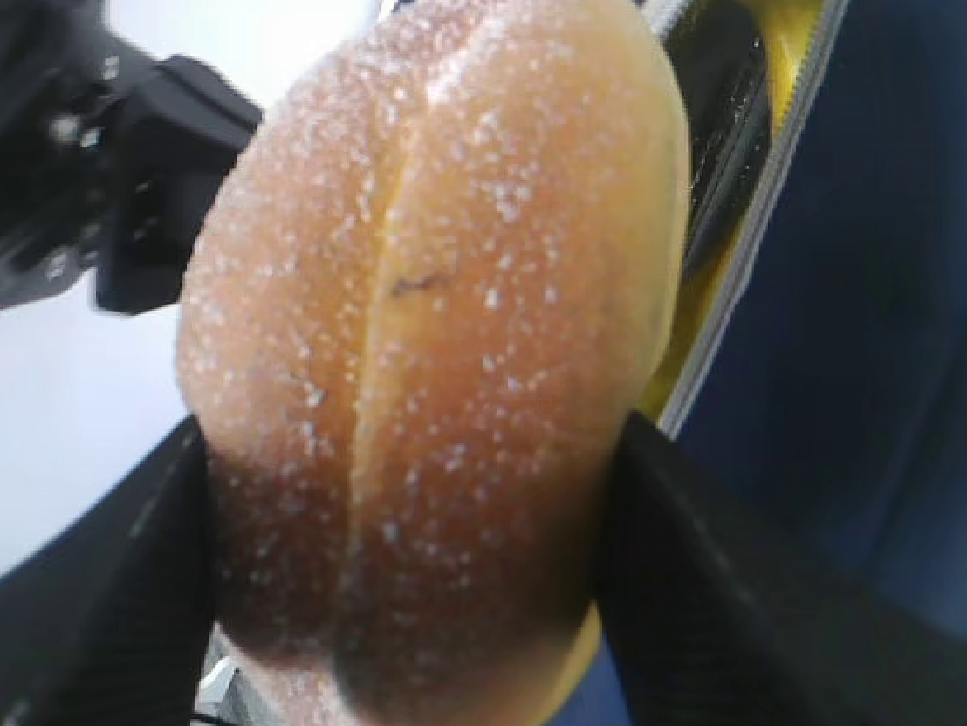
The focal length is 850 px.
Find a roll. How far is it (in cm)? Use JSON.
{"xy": [432, 302], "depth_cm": 9.3}
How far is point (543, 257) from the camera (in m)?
0.096
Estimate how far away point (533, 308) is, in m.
0.095
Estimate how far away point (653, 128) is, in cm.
10.6
